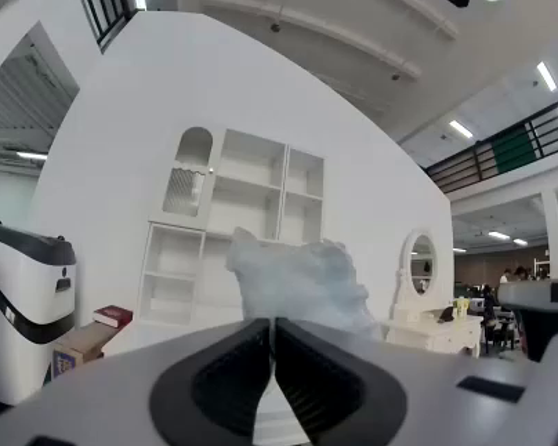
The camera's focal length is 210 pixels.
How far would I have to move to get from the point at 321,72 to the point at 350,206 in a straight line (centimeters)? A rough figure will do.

438 cm.

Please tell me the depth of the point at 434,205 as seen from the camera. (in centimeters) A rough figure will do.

211 cm.

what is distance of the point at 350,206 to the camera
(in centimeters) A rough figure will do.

167 cm.

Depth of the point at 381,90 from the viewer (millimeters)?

4733 mm.

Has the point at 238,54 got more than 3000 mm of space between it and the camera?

No.

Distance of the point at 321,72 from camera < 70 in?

No.

